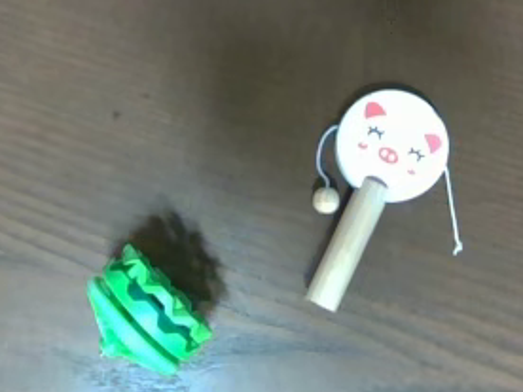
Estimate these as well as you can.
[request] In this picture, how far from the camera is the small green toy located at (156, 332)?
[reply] 229mm
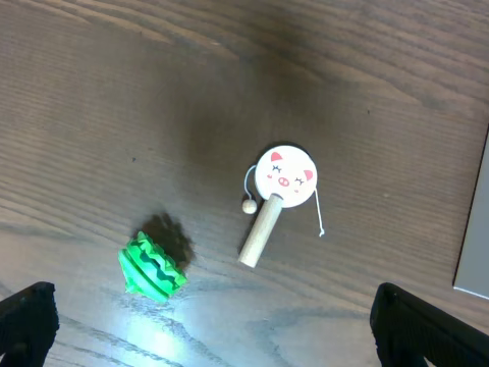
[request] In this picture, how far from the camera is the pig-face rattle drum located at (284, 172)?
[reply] 268mm
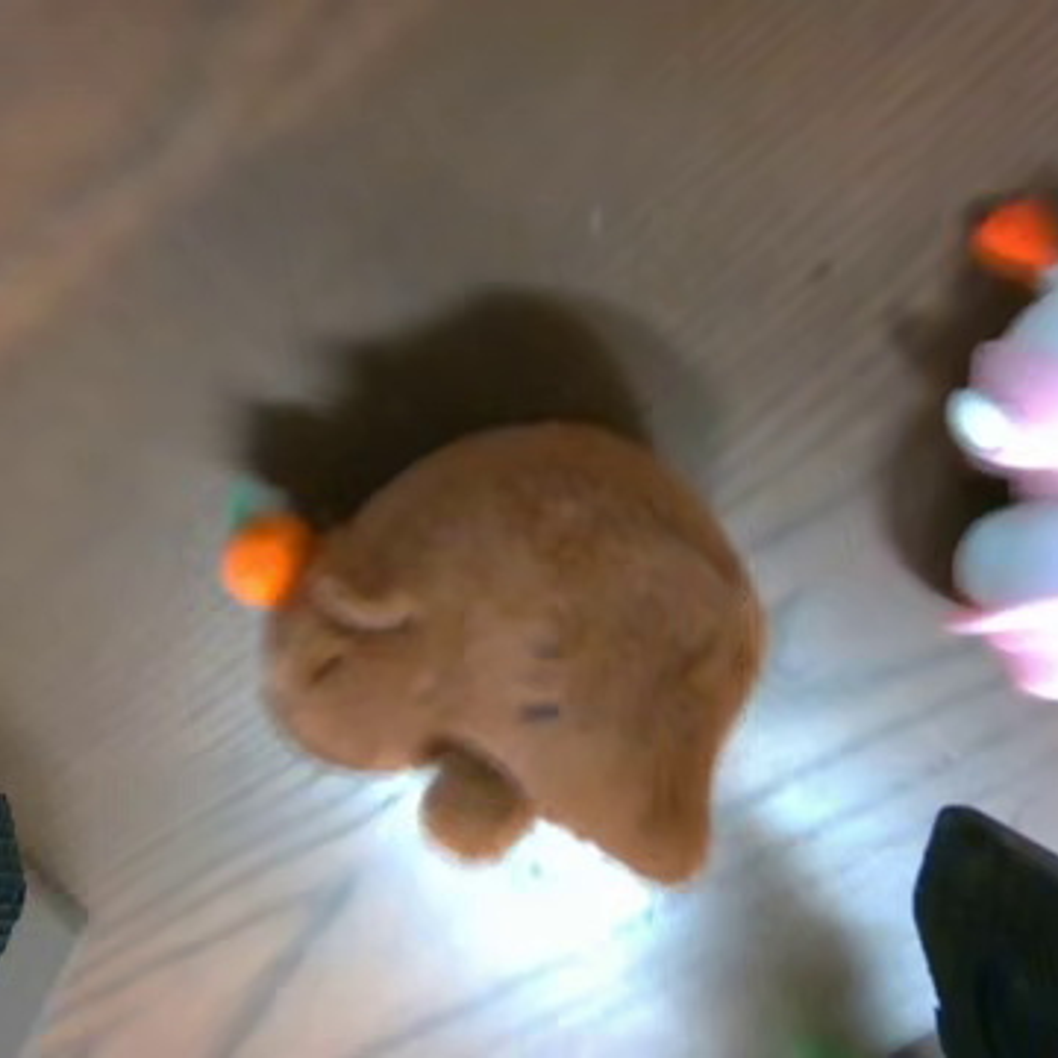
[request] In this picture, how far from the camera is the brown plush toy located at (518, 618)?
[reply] 196mm
